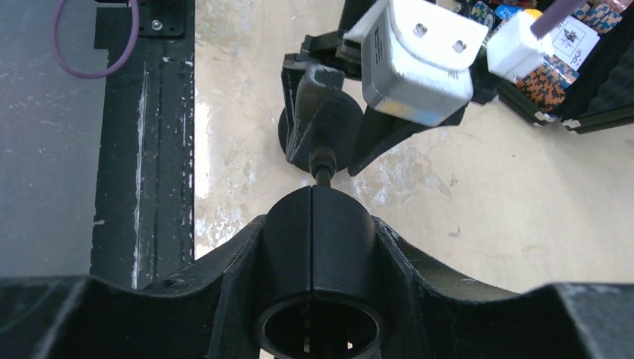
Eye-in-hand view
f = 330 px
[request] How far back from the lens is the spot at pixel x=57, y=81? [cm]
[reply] 41.4 cm
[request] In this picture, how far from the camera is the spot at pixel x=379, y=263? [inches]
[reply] 4.1 in
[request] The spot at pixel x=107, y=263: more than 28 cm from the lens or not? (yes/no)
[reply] yes
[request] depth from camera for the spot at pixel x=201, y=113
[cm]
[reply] 43.4 cm
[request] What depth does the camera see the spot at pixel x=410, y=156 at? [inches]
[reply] 17.8 in
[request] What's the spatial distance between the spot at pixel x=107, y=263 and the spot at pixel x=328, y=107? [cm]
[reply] 32.4 cm
